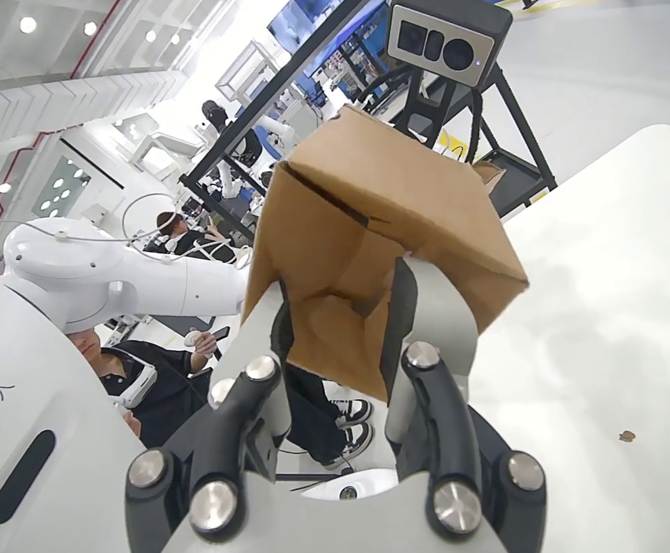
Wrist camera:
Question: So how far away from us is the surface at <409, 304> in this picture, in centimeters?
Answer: 10 centimeters

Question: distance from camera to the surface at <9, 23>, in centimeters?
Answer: 306 centimeters

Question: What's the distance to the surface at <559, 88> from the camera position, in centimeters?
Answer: 205 centimeters

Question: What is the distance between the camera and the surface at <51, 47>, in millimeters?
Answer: 3728 millimeters

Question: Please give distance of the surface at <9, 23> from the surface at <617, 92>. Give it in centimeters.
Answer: 541 centimeters

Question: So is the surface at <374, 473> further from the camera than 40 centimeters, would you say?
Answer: yes

